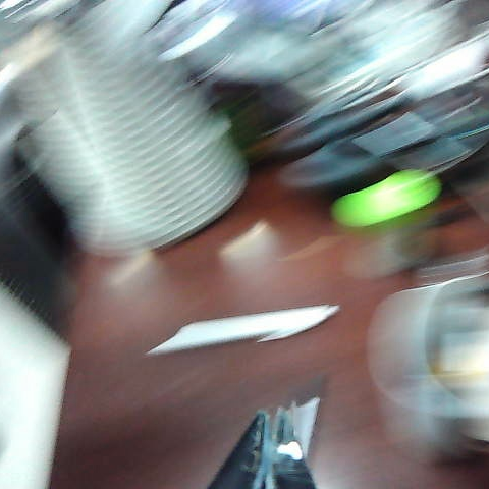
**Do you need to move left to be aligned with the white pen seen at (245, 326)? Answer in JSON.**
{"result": true}

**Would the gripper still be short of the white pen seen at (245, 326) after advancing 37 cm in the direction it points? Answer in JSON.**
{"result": false}

